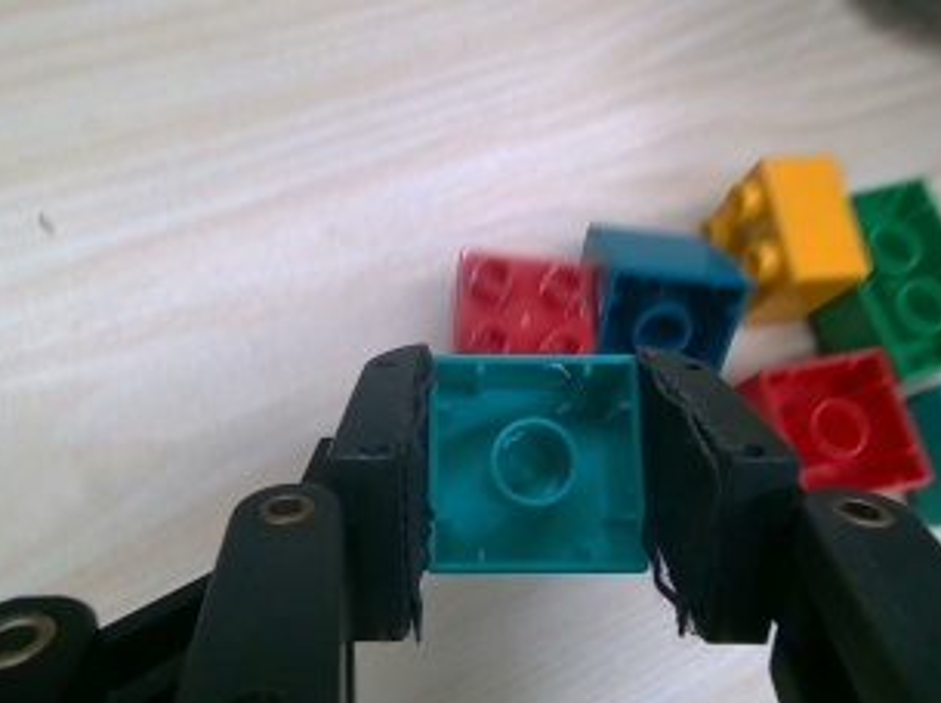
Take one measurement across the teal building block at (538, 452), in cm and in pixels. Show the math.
Actual size ≈ 3.2 cm
Edge pixels: (538, 356), (538, 571)
Size in the image = 571 - 356 = 215 px
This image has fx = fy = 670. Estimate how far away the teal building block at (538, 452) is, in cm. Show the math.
Distance from the camera = focal length × actual size / size in the image = 670 × 3.2 / 215 = 10.0 cm
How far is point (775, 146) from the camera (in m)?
0.20
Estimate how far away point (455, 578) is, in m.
0.15
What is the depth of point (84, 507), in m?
0.15
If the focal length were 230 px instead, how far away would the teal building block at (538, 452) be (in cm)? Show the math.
Distance from the camera = focal length × actual size / size in the image = 230 × 3.2 / 215 = 3.4 cm
